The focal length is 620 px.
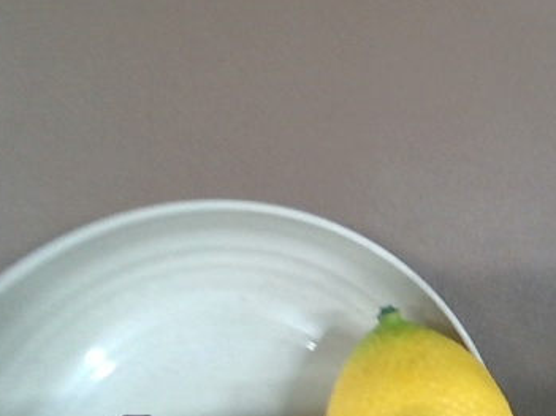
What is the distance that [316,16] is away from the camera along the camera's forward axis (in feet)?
0.80

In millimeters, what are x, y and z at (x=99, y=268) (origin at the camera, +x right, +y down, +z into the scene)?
(-56, 19, 206)

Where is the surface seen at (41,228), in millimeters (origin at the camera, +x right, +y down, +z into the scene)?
(-79, 7, 223)

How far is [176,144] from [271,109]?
3.7cm

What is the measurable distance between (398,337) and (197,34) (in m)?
0.14

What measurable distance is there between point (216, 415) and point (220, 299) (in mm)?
39

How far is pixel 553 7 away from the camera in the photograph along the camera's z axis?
25.6cm

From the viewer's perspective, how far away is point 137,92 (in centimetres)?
23.2

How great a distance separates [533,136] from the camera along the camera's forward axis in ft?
0.81

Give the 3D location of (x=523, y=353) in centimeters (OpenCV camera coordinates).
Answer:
(9.8, 5.8, 23.2)

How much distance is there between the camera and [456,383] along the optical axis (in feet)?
0.56

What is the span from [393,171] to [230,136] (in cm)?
6.4

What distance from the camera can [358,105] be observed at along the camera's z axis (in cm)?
24.0

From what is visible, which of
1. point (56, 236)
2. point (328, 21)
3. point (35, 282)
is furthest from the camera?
point (328, 21)

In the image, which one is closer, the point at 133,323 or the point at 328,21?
the point at 133,323

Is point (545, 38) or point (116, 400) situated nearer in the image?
point (116, 400)

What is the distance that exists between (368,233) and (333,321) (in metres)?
0.04

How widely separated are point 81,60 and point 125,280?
82mm

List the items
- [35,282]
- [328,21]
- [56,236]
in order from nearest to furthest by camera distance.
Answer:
[35,282] < [56,236] < [328,21]

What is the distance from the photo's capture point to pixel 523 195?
0.24 meters

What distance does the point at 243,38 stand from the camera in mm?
239

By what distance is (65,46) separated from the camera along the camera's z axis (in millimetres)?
232
